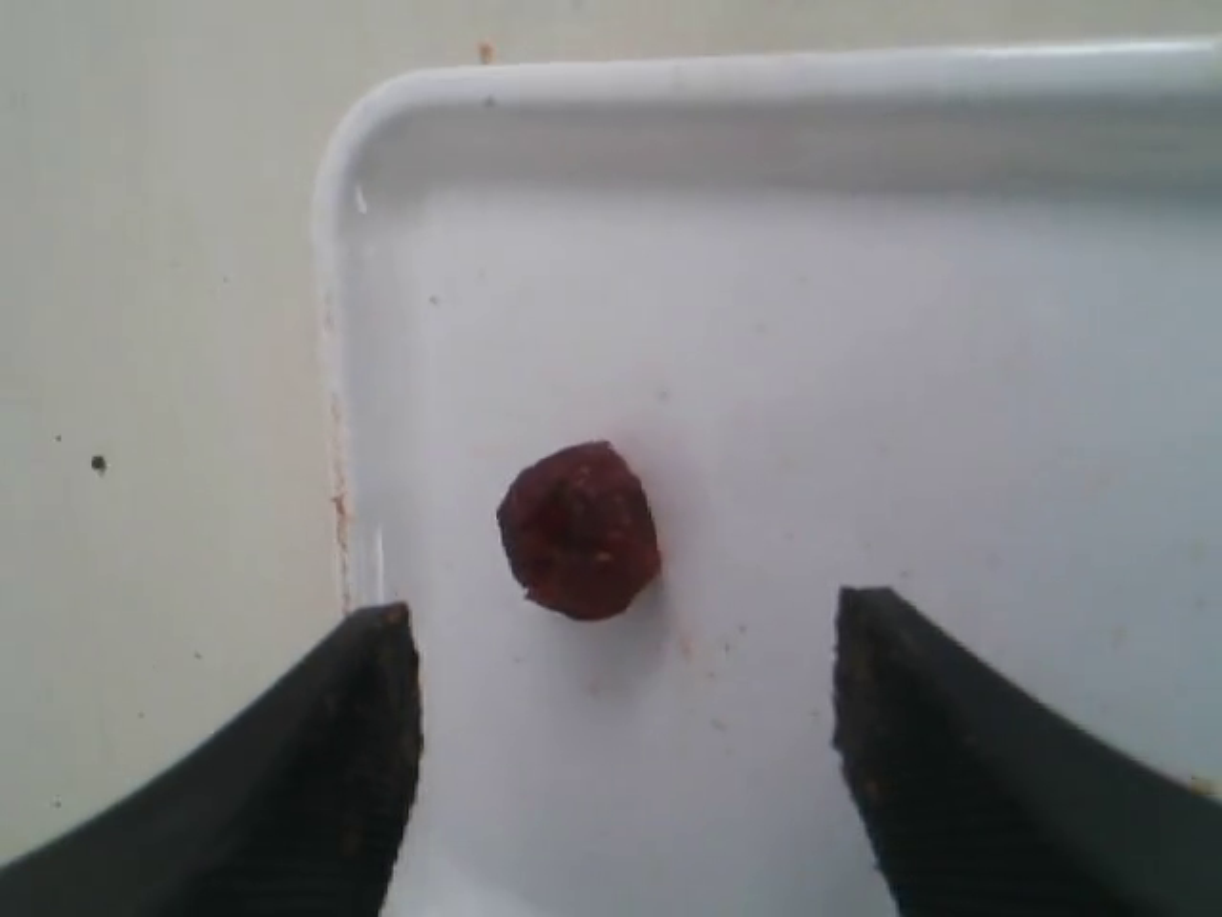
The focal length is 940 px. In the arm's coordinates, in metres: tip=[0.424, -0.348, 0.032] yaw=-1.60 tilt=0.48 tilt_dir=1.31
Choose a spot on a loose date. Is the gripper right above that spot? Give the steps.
Loose date: at (579, 530)
Spot straight below the gripper: (744, 538)
Offset right in the picture ≈ -0.023 m
Offset up in the picture ≈ 0.003 m
Picture right, in the arm's axes = (cos(yaw), sin(yaw)) = (cos(-1.60), sin(-1.60)) = (-0.029, -1.000)
Picture up, in the arm's axes = (-sin(yaw), cos(yaw)) = (1.000, -0.029)
Move = offset right × picture right + offset up × picture up = -0.023 × (-0.029, -1.000) + 0.003 × (1.000, -0.029) = (0.004, 0.023) m
Target = tip + move = (0.424, -0.348) + (0.004, 0.023) = (0.428, -0.325) m
Length of the move = √(0.004² + 0.023²) = 0.023 m
Lined up (within 0.02 m)? 0.023 ≥ 0.02, so no
